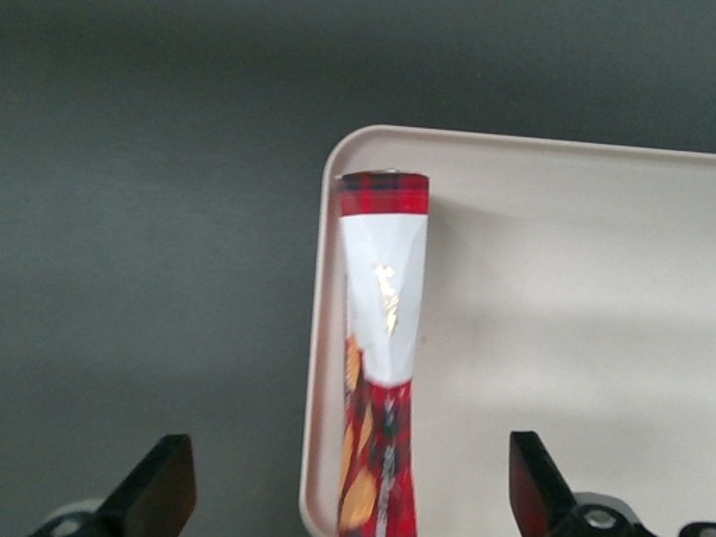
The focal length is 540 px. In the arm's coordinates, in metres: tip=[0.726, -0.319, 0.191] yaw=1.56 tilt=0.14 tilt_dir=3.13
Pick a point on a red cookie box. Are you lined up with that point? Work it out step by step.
Red cookie box: pixel (383, 341)
Where the gripper would land: (358, 379)
Error right in the picture ≈ 0.011 m
Error up in the picture ≈ 0.017 m
Picture right, in the arm's axes = (cos(yaw), sin(yaw)) = (cos(1.56), sin(1.56)) = (0.011, 1.000)
Picture up, in the arm's axes = (-sin(yaw), cos(yaw)) = (-1.000, 0.011)
Move = error right × picture right + error up × picture up = 0.011 × (0.011, 1.000) + 0.017 × (-1.000, 0.011) = (-0.017, 0.011) m
Goal = tip + move = (0.726, -0.319) + (-0.017, 0.011) = (0.709, -0.308) m
Distance to move = √((-0.017)² + 0.011²) = 0.02025 m
Lined up (within 0.02 m)? 0.02025 ≥ 0.02, so no
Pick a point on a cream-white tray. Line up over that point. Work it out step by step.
Cream-white tray: pixel (607, 341)
Where the gripper would land: (358, 379)
Error right in the picture ≈ 0.150 m
Error up in the picture ≈ -0.001 m
Picture right, in the arm's axes = (cos(yaw), sin(yaw)) = (cos(1.56), sin(1.56)) = (0.011, 1.000)
Picture up, in the arm's axes = (-sin(yaw), cos(yaw)) = (-1.000, 0.011)
Move = error right × picture right + error up × picture up = 0.150 × (0.011, 1.000) + (-0.001) × (-1.000, 0.011) = (0.003, 0.150) m
Goal = tip + move = (0.726, -0.319) + (0.003, 0.150) = (0.729, -0.169) m
Distance to move = √(0.003² + 0.150²) = 0.150 m
Lined up before the move (within 0.02 m)? 0.150 ≥ 0.02, so no
